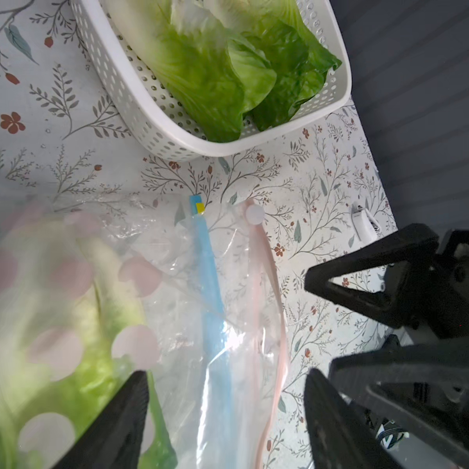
Lining up with the white basket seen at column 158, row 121 — what's the left/right and up/down move for the gripper? Move the gripper 48 millimeters left and 70 millimeters up.
What's the camera's distance to the white basket? The camera is 193 millimeters from the white basket.
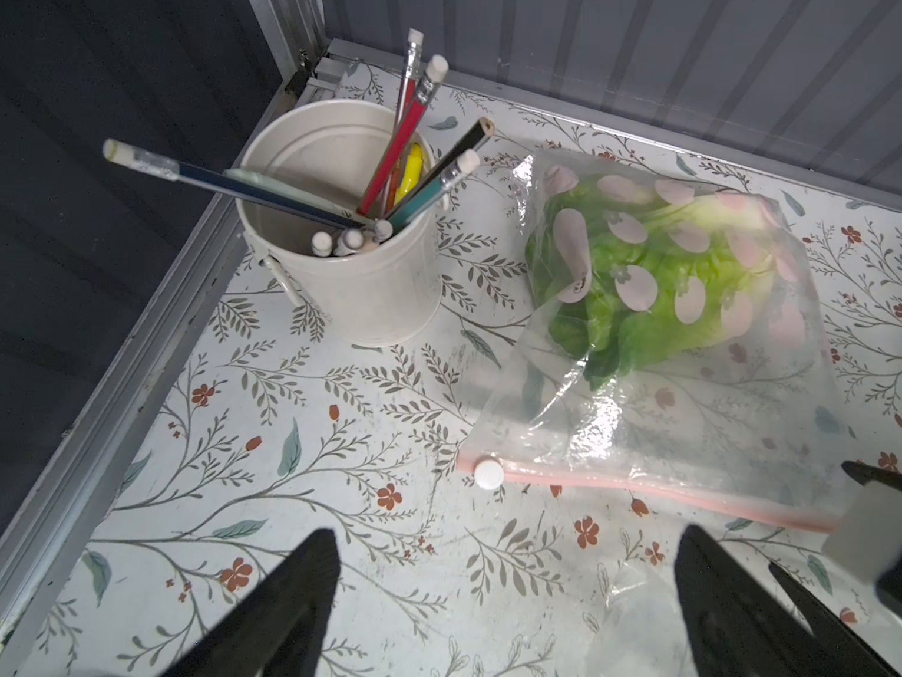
Lining up with the pencil cup — what's the left/right and up/down move for the gripper? Move the gripper 69 millimeters left and 4 millimeters up.
What's the camera's distance to the bagged cabbage seen at column 644, row 268? The camera is 219 millimeters from the bagged cabbage seen at column 644, row 268.
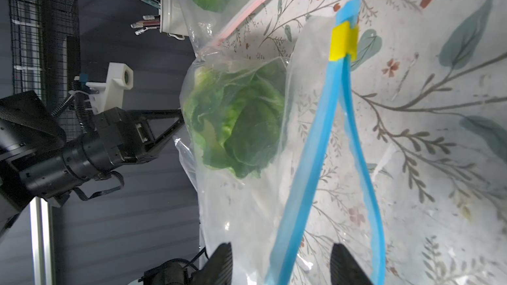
Lining up with the leaf seen at column 460, row 47 — what's the left/right and up/down move for the gripper? Move the gripper 86 millimeters right and 74 millimeters up.
What's the camera's distance to the leaf seen at column 460, row 47? The camera is 109 millimeters from the leaf seen at column 460, row 47.
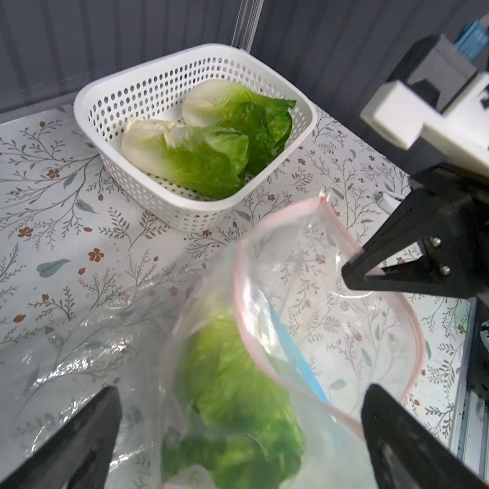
Lining up with the white basket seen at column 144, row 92 — what's the left/right and up/down move for the gripper? Move the gripper 146 millimeters left and 92 millimeters up.
What's the camera's distance to the white basket? The camera is 417 millimeters from the white basket.
